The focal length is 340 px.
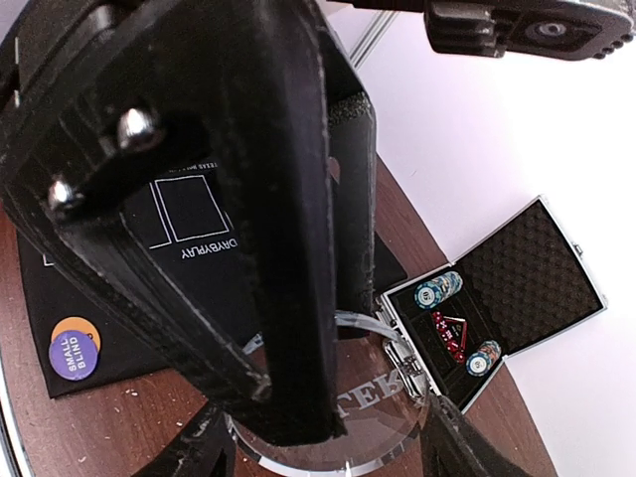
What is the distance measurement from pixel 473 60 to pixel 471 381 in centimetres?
56.4

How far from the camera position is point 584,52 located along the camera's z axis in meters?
0.06

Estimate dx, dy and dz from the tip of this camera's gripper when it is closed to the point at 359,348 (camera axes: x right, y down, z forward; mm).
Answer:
(8, -24, -3)

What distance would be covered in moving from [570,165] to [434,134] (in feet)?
0.91

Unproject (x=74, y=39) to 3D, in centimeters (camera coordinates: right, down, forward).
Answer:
(-3.4, -2.7, 3.2)

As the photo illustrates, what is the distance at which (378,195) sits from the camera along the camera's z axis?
0.63m

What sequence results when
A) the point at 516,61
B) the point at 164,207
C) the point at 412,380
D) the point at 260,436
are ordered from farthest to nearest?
1. the point at 516,61
2. the point at 164,207
3. the point at 412,380
4. the point at 260,436

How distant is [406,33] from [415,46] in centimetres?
4.3

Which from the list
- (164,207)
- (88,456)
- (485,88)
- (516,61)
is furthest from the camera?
(485,88)

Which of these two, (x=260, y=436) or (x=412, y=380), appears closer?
(x=260, y=436)

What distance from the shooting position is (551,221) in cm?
42.7

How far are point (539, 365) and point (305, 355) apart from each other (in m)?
0.65

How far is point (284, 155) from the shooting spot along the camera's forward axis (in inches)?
1.40

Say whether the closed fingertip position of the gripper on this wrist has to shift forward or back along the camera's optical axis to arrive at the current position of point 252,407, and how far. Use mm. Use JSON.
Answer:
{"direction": "back", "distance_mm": 36}

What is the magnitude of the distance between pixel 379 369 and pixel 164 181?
39.8 cm

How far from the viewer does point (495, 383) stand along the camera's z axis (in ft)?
1.68

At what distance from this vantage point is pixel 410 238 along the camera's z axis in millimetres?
607

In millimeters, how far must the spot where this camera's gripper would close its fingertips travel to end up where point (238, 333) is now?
270

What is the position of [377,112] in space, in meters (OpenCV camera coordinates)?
(0.124, -0.279, 0.725)

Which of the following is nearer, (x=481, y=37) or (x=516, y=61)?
(x=481, y=37)

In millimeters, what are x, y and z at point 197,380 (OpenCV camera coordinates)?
(-23, 27, 56)

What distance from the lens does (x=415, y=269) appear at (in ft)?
1.85

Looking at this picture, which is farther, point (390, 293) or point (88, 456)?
point (390, 293)

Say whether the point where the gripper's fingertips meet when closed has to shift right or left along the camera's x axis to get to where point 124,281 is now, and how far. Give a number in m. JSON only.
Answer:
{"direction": "left", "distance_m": 0.036}

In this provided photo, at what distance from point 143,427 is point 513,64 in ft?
2.40

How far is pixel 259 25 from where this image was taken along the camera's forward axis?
1.16 inches

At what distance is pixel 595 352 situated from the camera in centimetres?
42.7
